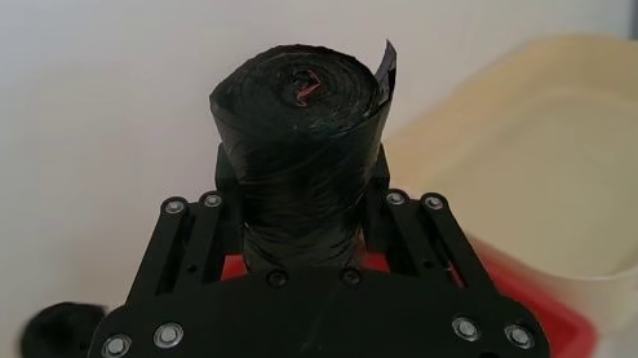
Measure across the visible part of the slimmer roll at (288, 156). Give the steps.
True size ≈ 4.5 cm
Endpoints: (229, 158), (376, 155)
Size in pixels = sqrt((376 - 229)^2 + (158 - 155)^2) = 147 px
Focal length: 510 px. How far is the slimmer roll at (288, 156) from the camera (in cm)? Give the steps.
Distance from the camera = focal length * true size / size in pixels = 510 * 4.5 / 147 = 15.6 cm
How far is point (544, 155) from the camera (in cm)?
58.9
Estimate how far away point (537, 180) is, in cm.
56.1
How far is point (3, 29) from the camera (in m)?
0.295
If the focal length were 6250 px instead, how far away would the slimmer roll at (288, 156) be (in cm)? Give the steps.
Distance from the camera = focal length * true size / size in pixels = 6250 * 4.5 / 147 = 191.3 cm
